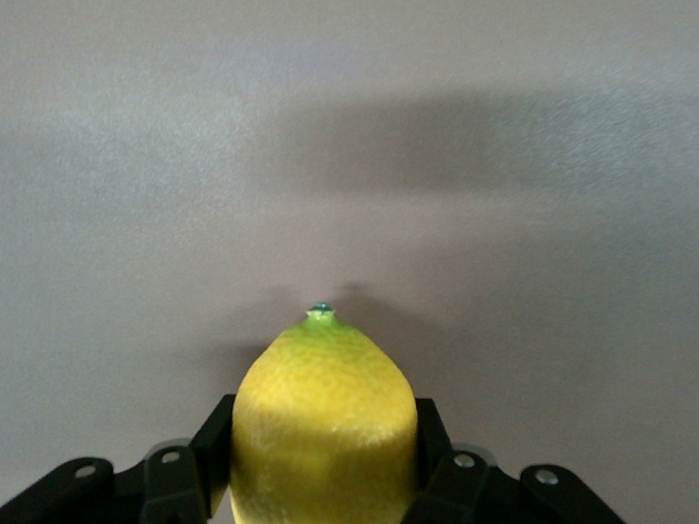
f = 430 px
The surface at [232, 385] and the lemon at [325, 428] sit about 7.1 centimetres from each other.
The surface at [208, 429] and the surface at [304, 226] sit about 7.5 centimetres from each other.
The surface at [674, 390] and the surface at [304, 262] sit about 15.9 centimetres from each other.
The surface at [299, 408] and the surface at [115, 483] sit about 4.9 centimetres from each other.
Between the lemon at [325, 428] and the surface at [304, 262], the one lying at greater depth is the surface at [304, 262].
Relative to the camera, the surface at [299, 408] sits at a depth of 12.1 centimetres.
